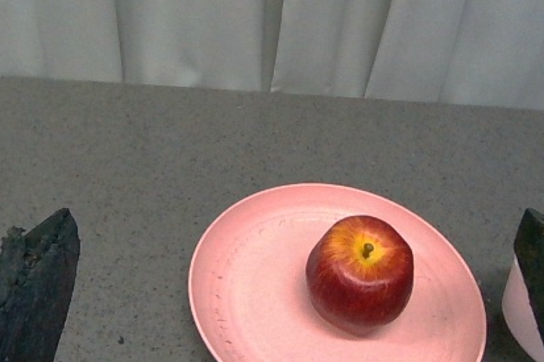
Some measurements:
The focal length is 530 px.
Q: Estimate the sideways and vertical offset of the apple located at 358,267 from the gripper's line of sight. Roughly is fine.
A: I'd say 3 inches right and 8 inches down.
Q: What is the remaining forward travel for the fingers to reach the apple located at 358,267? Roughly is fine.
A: Something like 7 inches.
